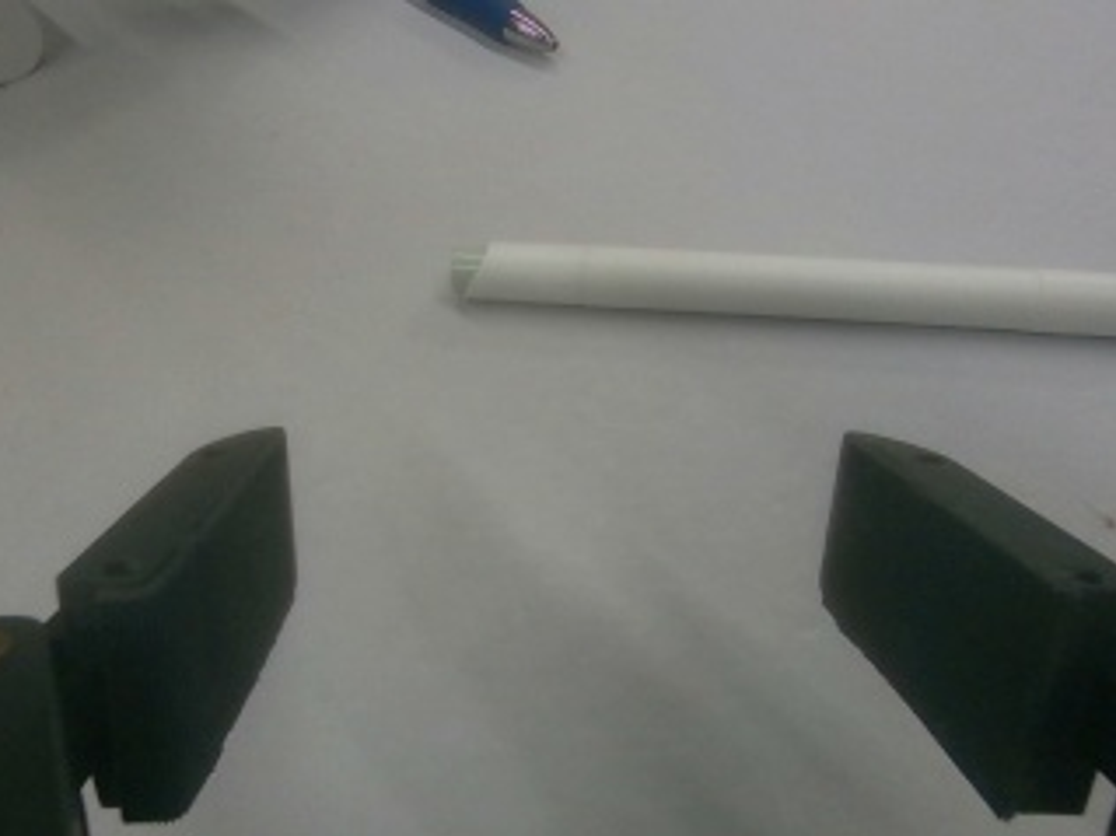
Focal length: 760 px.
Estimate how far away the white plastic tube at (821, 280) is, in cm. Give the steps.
True size ≈ 1.1 cm
Edge pixels: (820, 316), (823, 260)
Apparent size = √((823 − 820)² + (316 − 260)²) = 56 px
Distance from the camera = focal length × true size ÷ apparent size = 760 × 1.1 ÷ 56 = 14.9 cm
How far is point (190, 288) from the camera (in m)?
0.18
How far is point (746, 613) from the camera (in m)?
0.13
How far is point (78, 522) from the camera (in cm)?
14.6
